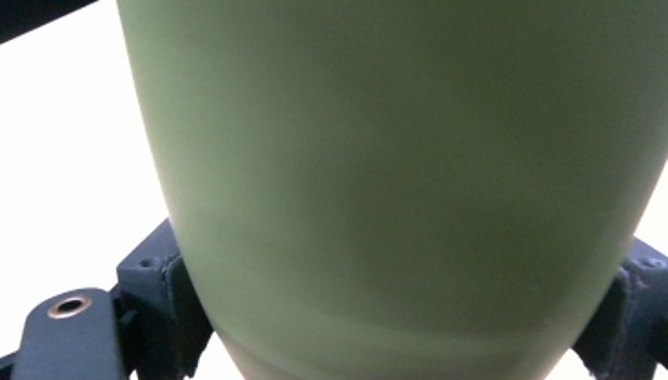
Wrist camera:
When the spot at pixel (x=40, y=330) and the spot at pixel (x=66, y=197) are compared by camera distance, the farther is the spot at pixel (x=66, y=197).
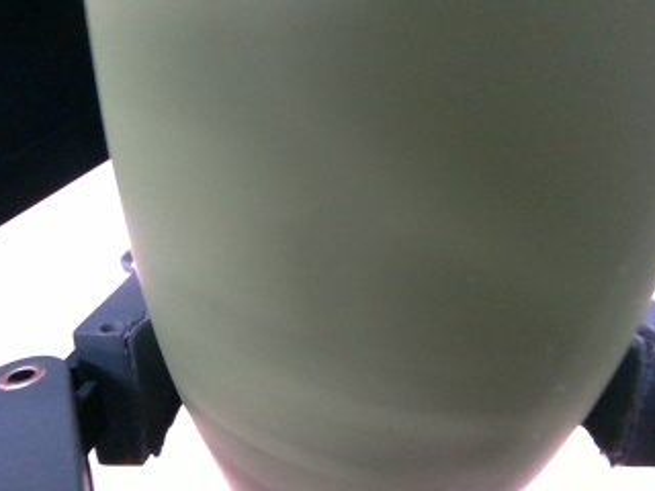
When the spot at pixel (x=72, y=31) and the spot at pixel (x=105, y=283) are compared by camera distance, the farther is the spot at pixel (x=72, y=31).
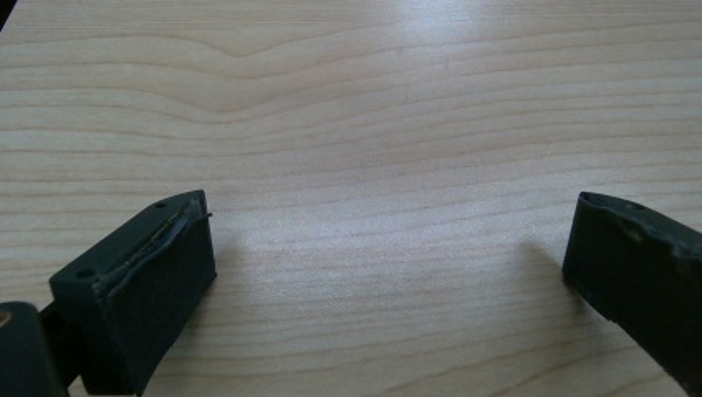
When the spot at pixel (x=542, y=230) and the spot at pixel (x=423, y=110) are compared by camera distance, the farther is the spot at pixel (x=423, y=110).
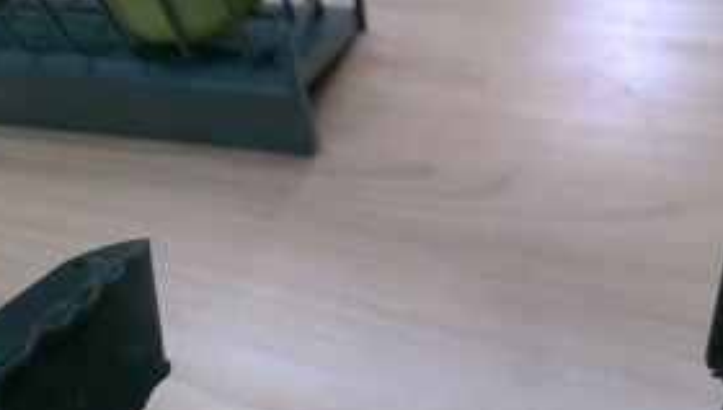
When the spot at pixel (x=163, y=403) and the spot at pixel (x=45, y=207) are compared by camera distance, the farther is the spot at pixel (x=45, y=207).
